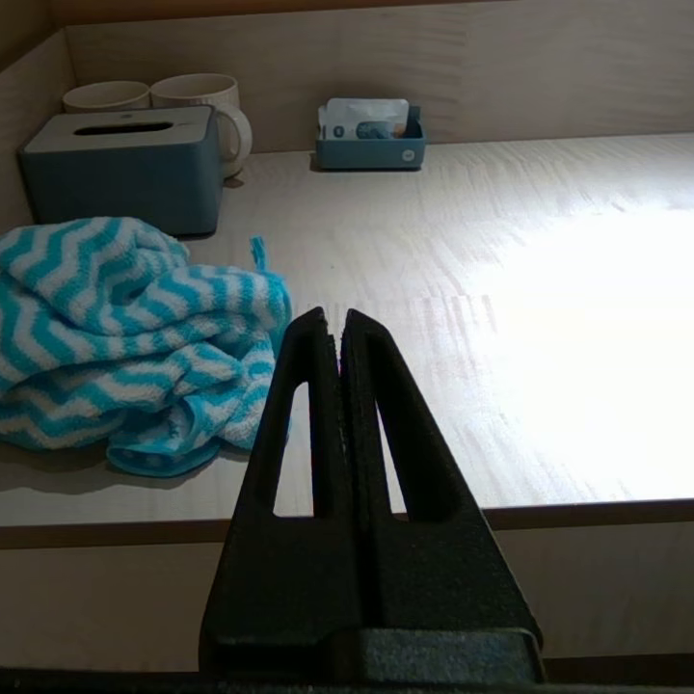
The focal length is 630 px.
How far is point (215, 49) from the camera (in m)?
0.664
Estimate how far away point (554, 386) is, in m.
0.390
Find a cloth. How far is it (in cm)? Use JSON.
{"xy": [90, 340], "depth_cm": 32.9}
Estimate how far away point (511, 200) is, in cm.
60.7
